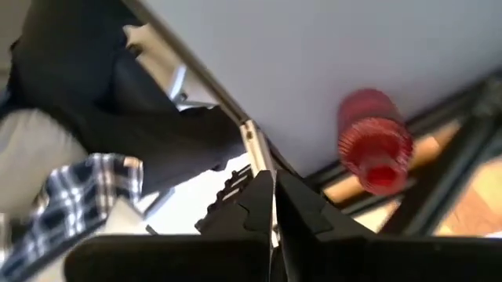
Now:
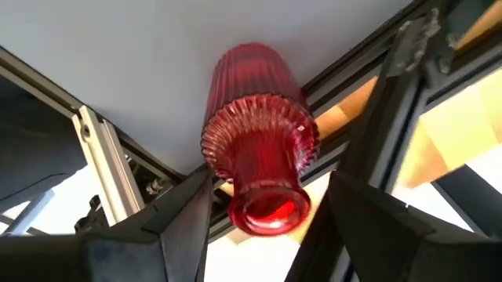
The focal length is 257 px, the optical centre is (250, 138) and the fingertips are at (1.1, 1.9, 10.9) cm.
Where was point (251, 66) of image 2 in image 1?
[370, 101]
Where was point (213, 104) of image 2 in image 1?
[345, 122]
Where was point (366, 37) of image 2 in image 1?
[460, 89]
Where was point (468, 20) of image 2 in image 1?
out of view
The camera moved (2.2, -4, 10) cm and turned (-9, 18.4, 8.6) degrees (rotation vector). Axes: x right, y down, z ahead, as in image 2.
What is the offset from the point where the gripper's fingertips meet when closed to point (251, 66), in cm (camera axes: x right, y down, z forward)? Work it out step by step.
Same point in image 1: (370, 101)
Lens distortion: small
Without the rotation = (370, 101) rotated by (9, -18.4, -8.6) degrees = (273, 53)
Shift in x = 273 - 251 = 22 px
Pixels from centre = 273 - 250 = 23 px
Depth = (focal length * move right - pixels from centre * move ahead) / shift = (257 * 2.2 - 23 * 10) / 22 = (565.4 - 230) / 22 = 335.4 / 22 = 15.2 cm
Right of the camera = (x - centre x) * depth / focal length = (251 - 250) * 15.2 / 257 = 0.1 cm
Down from the camera = (y - centre y) * depth / focal length = (66 - 138) * 15.2 / 257 = -4.3 cm
From the fingertips = (right, down, depth) - fingertips = (0.1, -4.3, 15.2) - (1.1, 1.9, 10.9) = (-1.0, -6.2, 4.3) cm
Between the fingers? no
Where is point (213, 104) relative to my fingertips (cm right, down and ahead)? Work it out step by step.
Same point in image 1: (345, 122)
Lens distortion: small
Without the rotation = (345, 122) rotated by (9, -18.4, -8.6) degrees = (254, 75)
Shift in x = 254 - 213 = 41 px
Pixels from centre = 254 - 250 = 4 px
Depth = (focal length * move right - pixels from centre * move ahead) / shift = (257 * 2.2 - 4 * 10) / 41 = (565.4 - 40) / 41 = 525.4 / 41 = 12.8 cm
Right of the camera = (x - centre x) * depth / focal length = (213 - 250) * 12.8 / 257 = -1.8 cm
Down from the camera = (y - centre y) * depth / focal length = (104 - 138) * 12.8 / 257 = -1.7 cm
From the fingertips = (right, down, depth) - fingertips = (-1.8, -1.7, 12.8) - (1.1, 1.9, 10.9) = (-2.9, -3.6, 1.9) cm
Between the fingers? no
